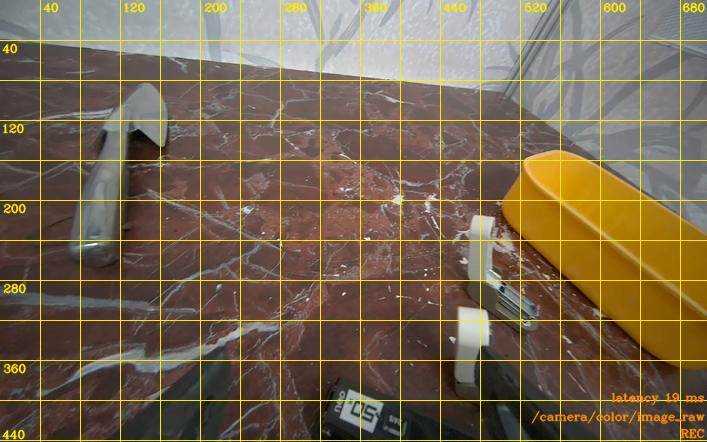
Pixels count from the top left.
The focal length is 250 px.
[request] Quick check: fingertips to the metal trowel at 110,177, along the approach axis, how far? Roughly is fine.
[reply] 5 in
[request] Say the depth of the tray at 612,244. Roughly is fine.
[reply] 9 in
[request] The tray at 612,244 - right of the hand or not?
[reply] yes
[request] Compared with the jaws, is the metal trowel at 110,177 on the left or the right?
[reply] left
